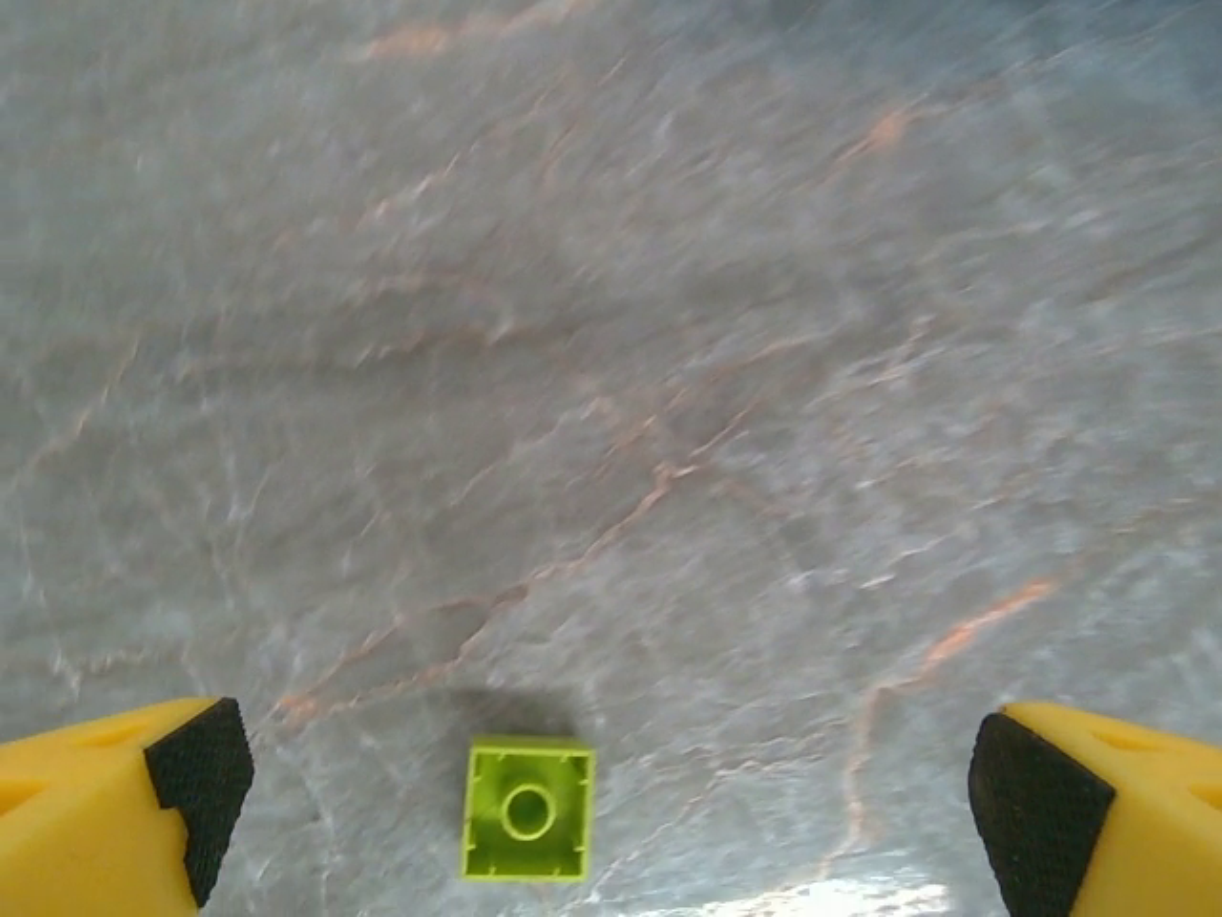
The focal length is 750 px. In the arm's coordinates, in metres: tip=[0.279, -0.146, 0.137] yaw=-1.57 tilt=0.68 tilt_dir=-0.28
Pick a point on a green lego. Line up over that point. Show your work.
Green lego: at (527, 820)
Where the gripper would land: (522, 666)
Error right in the picture ≈ 0.000 m
Error up in the picture ≈ -0.037 m
Picture right, in the arm's axes = (cos(yaw), sin(yaw)) = (cos(-1.57), sin(-1.57)) = (0.001, -1.000)
Picture up, in the arm's axes = (-sin(yaw), cos(yaw)) = (1.000, 0.001)
Move = error right * picture right + error up * picture up = 0.000 * (0.001, -1.000) + (-0.037) * (1.000, 0.001) = (-0.037, 0.000) m
Goal = tip + move = (0.279, -0.146) + (-0.037, 0.000) = (0.242, -0.146) m
Length of the move = sqrt((-0.037)^2 + 0.000^2) = 0.037 m
Already lined up (within 0.02 m)? 0.037 >= 0.02, so no
